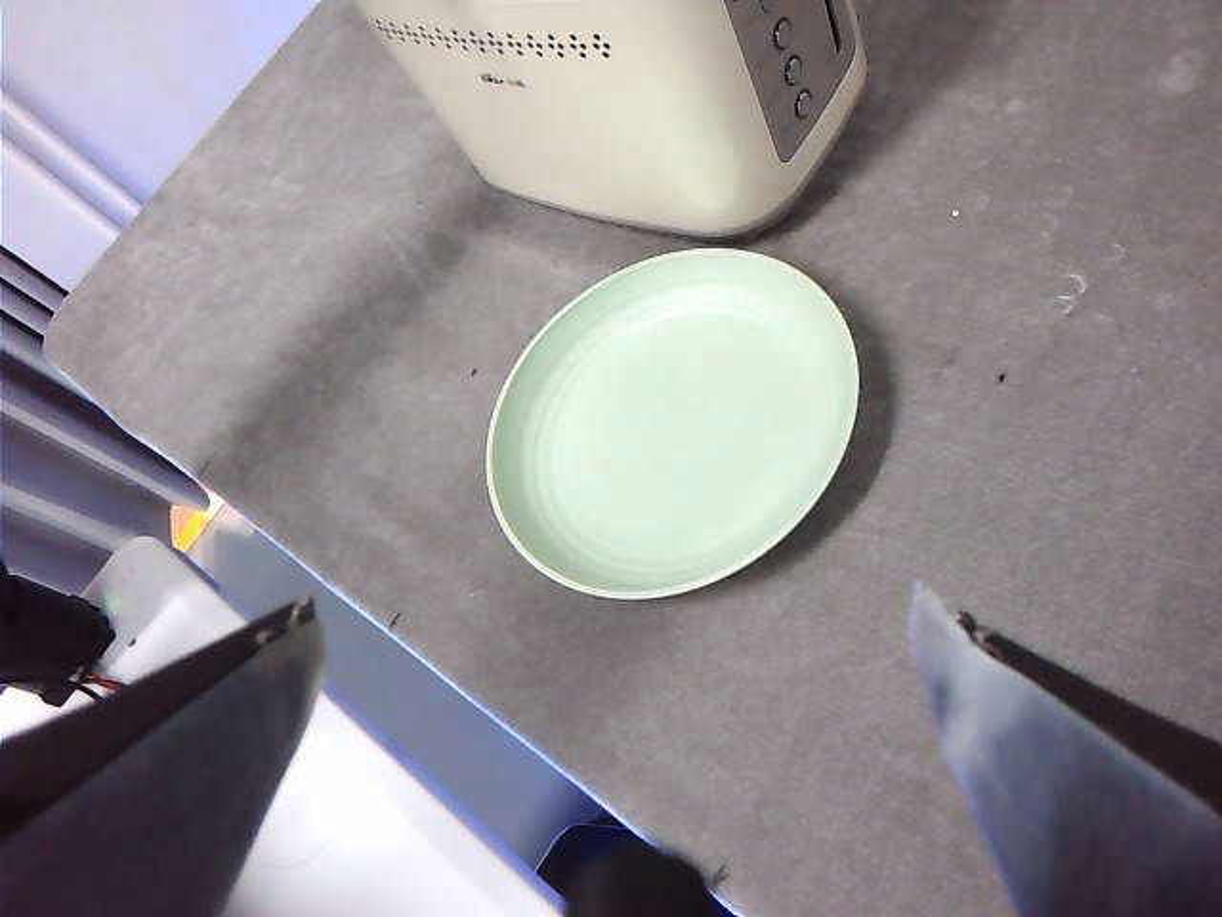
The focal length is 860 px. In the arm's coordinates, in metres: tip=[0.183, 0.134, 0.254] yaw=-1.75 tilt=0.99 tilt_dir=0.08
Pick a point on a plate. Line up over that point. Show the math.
Plate: at (673, 423)
Spot straight below the gripper: (854, 859)
Error right in the picture: about -0.064 m
Error up in the picture: about 0.209 m
Picture right, in the arm's axes = (cos(yaw), sin(yaw)) = (cos(-1.75), sin(-1.75)) = (-0.178, -0.984)
Picture up, in the arm's axes = (-sin(yaw), cos(yaw)) = (0.984, -0.178)
Move = error right * picture right + error up * picture up = -0.064 * (-0.178, -0.984) + 0.209 * (0.984, -0.178) = (0.217, 0.026) m
Goal = tip + move = (0.183, 0.134) + (0.217, 0.026) = (0.400, 0.160) m
Distance to move = sqrt(0.217^2 + 0.026^2) = 0.219 m
Lined up before the move (within 0.02 m)? 0.219 >= 0.02, so no
